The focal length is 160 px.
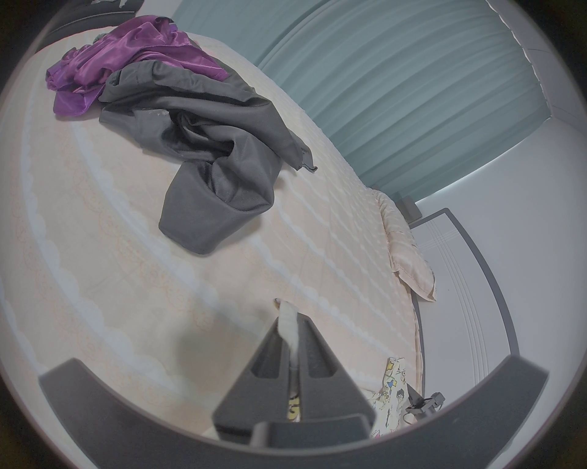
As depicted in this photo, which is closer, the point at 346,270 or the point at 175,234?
the point at 175,234

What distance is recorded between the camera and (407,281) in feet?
1.995

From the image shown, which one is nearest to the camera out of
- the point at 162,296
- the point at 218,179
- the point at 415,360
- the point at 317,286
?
the point at 162,296

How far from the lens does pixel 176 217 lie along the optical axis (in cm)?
11.4

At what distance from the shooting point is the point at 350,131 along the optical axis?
41.46 inches

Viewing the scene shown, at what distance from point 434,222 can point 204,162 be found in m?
1.341

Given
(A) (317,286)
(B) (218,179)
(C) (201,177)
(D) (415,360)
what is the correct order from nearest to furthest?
(C) (201,177) → (B) (218,179) → (A) (317,286) → (D) (415,360)

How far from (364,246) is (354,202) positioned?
20.0cm

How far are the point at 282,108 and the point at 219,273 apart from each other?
2.100 feet

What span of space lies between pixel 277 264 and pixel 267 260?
0.050 feet

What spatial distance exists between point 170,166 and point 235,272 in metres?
0.138

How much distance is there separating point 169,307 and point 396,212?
110.2 centimetres

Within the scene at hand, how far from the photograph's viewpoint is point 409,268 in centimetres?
58.0

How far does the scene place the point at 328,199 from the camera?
390 millimetres

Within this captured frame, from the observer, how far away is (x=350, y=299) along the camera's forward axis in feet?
0.885

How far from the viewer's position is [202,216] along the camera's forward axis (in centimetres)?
11.7

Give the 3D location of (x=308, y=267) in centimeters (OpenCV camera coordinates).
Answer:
(2.2, 4.8, 22.8)

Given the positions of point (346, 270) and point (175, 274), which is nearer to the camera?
point (175, 274)

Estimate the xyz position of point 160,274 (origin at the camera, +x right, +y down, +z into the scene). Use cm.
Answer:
(-10.6, 3.2, 10.2)

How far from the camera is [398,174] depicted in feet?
3.794

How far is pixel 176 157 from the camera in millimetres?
142

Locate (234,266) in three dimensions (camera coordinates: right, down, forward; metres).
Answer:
(-0.059, 0.031, 0.150)

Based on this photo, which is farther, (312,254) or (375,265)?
(375,265)
